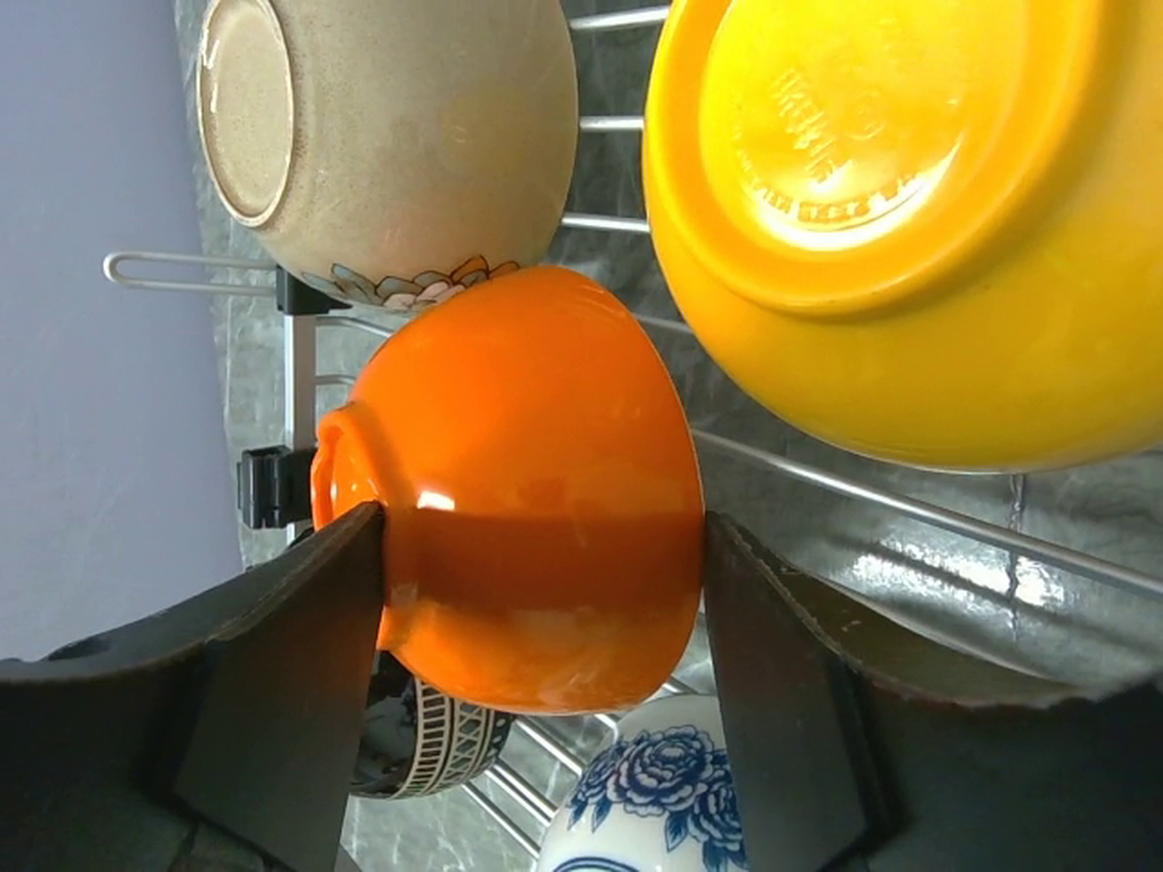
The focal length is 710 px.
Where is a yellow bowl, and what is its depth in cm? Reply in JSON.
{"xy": [905, 195], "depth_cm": 7.6}
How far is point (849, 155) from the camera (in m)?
0.08
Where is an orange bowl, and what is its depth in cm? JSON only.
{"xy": [515, 426], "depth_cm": 13.9}
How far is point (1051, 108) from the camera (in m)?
0.07
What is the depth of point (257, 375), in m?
0.46
